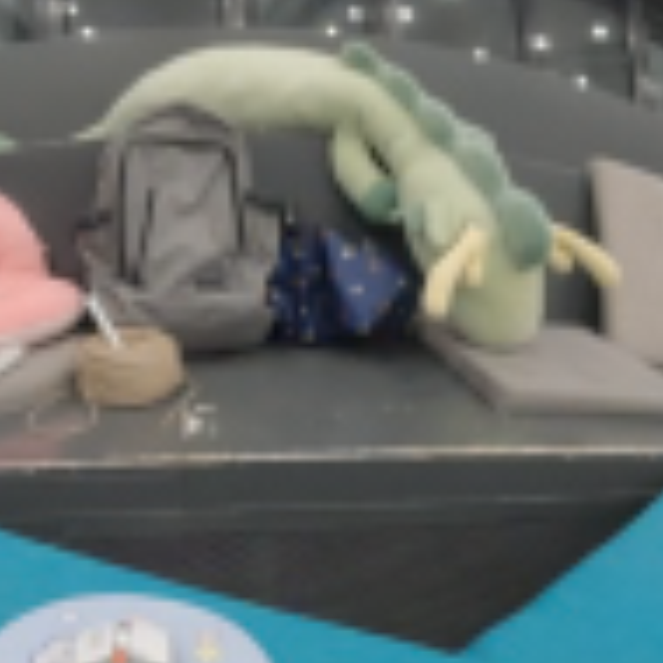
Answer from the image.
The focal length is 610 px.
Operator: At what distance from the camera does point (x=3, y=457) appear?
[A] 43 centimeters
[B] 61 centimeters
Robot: [B] 61 centimeters
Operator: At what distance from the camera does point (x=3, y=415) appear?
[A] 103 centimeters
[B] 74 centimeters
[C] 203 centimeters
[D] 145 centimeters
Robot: [B] 74 centimeters
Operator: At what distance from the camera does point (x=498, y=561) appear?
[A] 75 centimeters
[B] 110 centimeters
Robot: [A] 75 centimeters
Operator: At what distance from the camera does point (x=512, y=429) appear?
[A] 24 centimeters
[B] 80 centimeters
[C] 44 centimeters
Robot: [B] 80 centimeters
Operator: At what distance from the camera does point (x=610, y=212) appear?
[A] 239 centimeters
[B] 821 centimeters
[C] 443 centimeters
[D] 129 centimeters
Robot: [D] 129 centimeters
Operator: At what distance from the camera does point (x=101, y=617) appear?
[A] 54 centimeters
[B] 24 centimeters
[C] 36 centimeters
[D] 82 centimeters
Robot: [C] 36 centimeters
